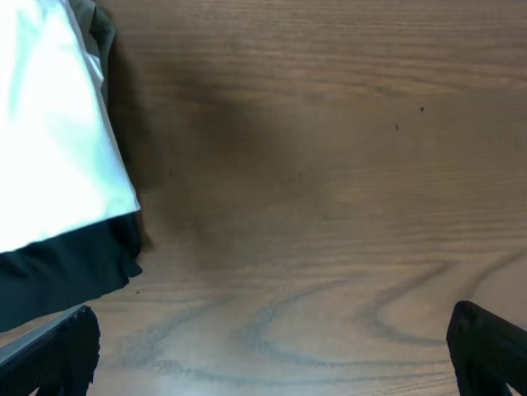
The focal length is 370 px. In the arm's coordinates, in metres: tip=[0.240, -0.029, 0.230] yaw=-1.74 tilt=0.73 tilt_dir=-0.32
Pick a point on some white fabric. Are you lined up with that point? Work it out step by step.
White fabric: pixel (15, 178)
Spot straight below the gripper: (228, 299)
Offset right in the image ≈ -0.137 m
Offset up in the image ≈ 0.072 m
Image right, in the arm's axes = (cos(yaw), sin(yaw)) = (cos(-1.74), sin(-1.74)) = (-0.168, -0.986)
Image up, in the arm's axes = (-sin(yaw), cos(yaw)) = (0.986, -0.168)
Move = offset right × image right + offset up × image up = -0.137 × (-0.168, -0.986) + 0.072 × (0.986, -0.168) = (0.094, 0.123) m
New position = tip + move = (0.240, -0.029) + (0.094, 0.123) = (0.334, 0.094) m
Length of the move = √(0.094² + 0.123²) = 0.155 m
Lined up (within 0.02 m)? 0.155 ≥ 0.02, so no
